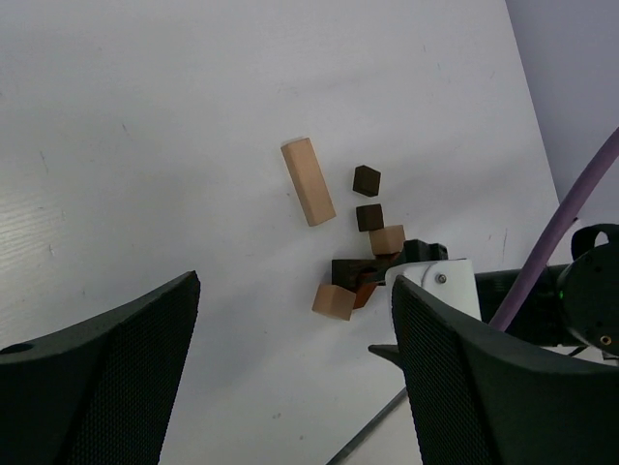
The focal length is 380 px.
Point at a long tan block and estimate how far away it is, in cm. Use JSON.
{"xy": [302, 162], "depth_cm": 39.3}
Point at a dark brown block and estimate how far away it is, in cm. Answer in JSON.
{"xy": [366, 183], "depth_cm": 44.4}
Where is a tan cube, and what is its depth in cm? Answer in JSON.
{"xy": [334, 300], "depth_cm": 38.8}
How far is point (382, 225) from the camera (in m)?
0.46
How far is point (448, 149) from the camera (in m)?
0.56
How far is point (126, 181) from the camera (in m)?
0.31
